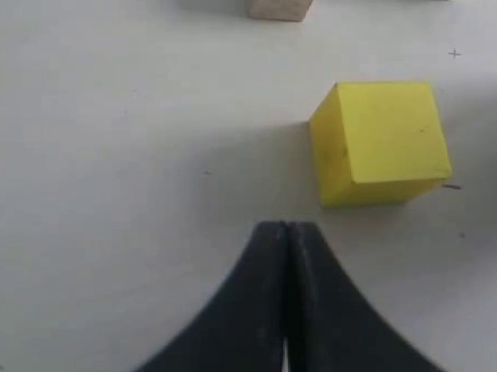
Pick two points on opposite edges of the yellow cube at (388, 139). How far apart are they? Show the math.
Real span ≈ 8.2 cm
Opposite edges: (312, 149), (442, 133)
Apparent span = √((442 - 312)² + (149 - 133)²) = 131 px
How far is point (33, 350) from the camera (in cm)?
27.7
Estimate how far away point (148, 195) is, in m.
0.320
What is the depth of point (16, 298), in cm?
28.5
